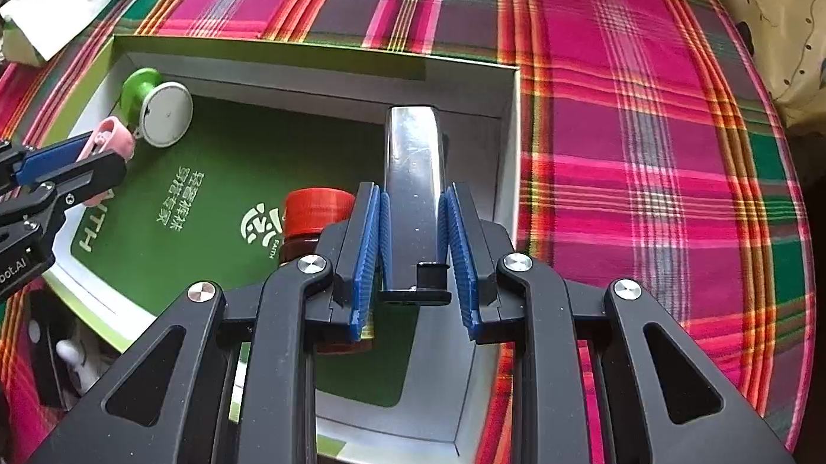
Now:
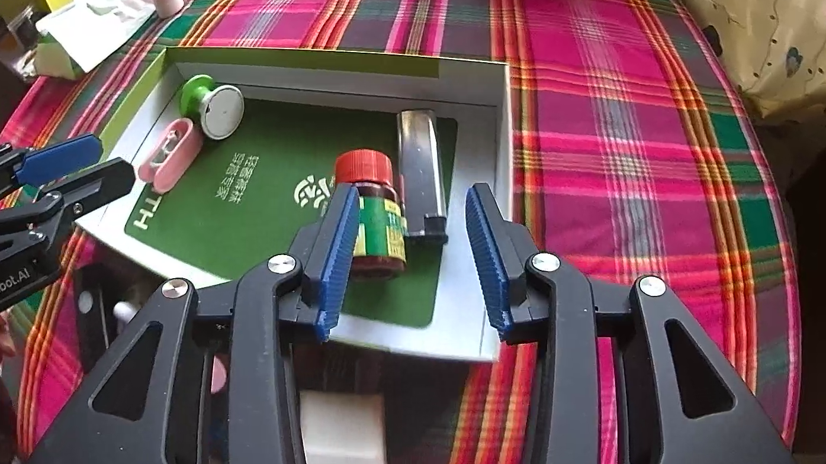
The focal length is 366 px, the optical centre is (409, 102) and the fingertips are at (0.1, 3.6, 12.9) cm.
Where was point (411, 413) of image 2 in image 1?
out of view
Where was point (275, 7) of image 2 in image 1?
out of view
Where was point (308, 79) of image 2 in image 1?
[269, 76]
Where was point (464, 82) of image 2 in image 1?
[458, 87]
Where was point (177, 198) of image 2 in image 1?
[119, 218]
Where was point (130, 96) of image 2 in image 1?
[78, 90]
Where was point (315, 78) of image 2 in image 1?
[277, 76]
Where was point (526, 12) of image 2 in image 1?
out of view
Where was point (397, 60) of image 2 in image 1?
[374, 58]
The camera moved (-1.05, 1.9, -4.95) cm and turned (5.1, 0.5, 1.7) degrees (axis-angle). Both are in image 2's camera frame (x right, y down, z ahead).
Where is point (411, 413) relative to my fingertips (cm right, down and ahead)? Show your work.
Match in image 1: out of view, so can't triangulate
Estimated depth ≈ 11.0 cm
Right of the camera ≈ 0.1 cm
Down from the camera ≈ 12.9 cm
From the fingertips = (right, down, depth) - fingertips = (0.1, 12.9, 11.0) - (0.1, 3.6, 12.9) = (0.0, 9.3, -1.9) cm
Between the fingers? no
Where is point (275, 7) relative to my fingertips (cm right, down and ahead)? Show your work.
Match in image 1: out of view, so can't triangulate
Estimated depth ≈ 30.9 cm
Right of the camera ≈ -12.2 cm
Down from the camera ≈ -8.7 cm
From the fingertips = (right, down, depth) - fingertips = (-12.2, -8.7, 30.9) - (0.1, 3.6, 12.9) = (-12.3, -12.3, 18.0) cm
Between the fingers? no
